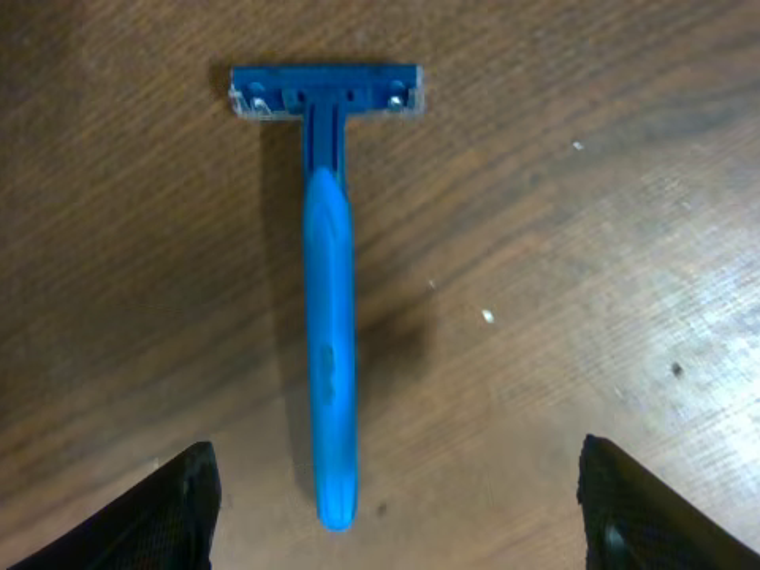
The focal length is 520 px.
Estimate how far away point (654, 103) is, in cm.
12.2
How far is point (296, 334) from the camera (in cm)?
13.5
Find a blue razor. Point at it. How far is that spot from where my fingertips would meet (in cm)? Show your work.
Where the fingertips would meet: at (380, 472), depth ≈ 9.5 cm
Blue razor: at (317, 94), depth ≈ 11.8 cm
Forward = object depth - fingertip depth = 11.8 - 9.5 = 2.3 cm
Right of the fingertips ≈ -1.5 cm
Down from the fingertips ≈ -7.9 cm
Distance = √(forward² + right² + down²) = √(2.3² + (-1.5)² + (-7.9)²) = 8.4 cm
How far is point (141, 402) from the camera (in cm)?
14.0
